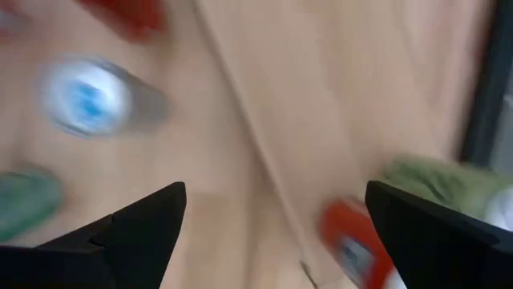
how do i move the hand so it points straight at the red can @ (352, 240), left/right and up/down

Right: 7.8 centimeters; down: 10.9 centimeters

Looking at this photo, what's the depth of the green can @ (438, 189)?

23.1 centimeters

Should the hand be moved left or right to match up with the green can @ (438, 189)?

Right

Tell me whether the jaws would still fall short of the red can @ (352, 240) once pushed 4 centimeters along their axis. (Y/N)

Y

